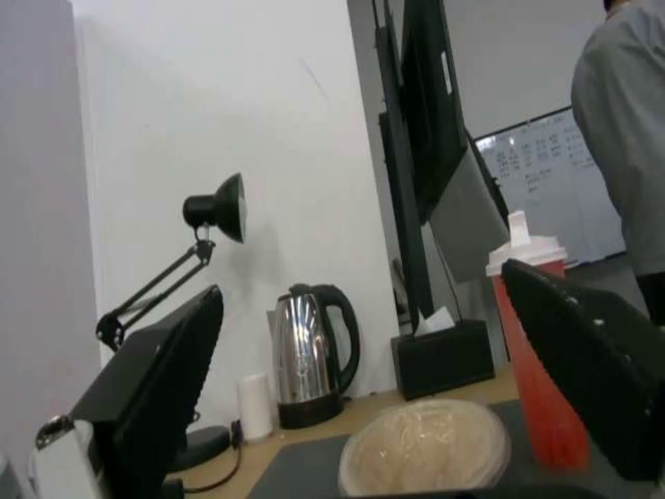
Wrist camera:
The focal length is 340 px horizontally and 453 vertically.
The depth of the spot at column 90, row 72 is 41.2 inches.
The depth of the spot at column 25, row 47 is 35.7 inches.
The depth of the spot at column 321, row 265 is 35.7 inches.
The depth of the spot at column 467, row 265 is 80.0 inches.
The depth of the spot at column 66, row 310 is 35.9 inches.
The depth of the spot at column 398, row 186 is 40.6 inches.
